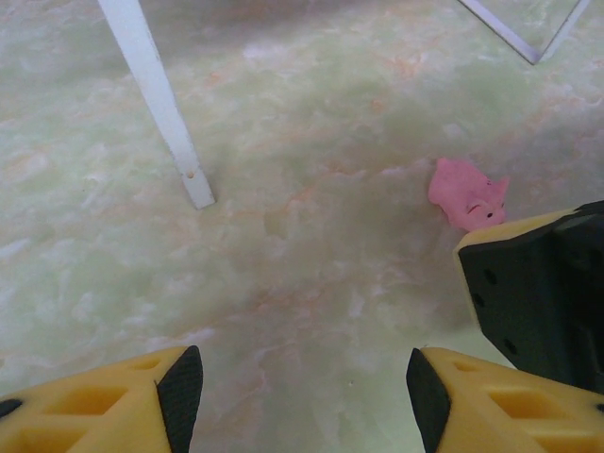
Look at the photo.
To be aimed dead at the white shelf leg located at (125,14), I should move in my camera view up.
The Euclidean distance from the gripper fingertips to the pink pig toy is 15 cm.
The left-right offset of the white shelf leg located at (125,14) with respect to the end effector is 6 cm to the left.
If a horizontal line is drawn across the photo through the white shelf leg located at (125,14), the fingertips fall below it.
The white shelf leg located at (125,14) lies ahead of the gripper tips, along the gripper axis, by 7 cm.
